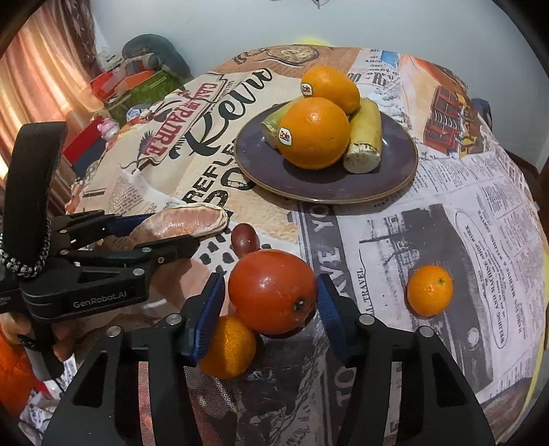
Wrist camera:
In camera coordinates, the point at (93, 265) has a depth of 9.8 centimetres.
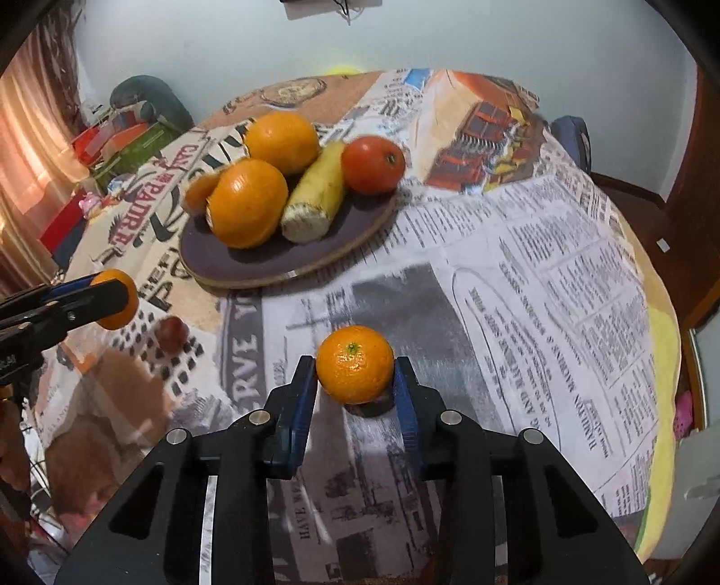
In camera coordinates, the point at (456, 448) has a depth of 6.3 centimetres.
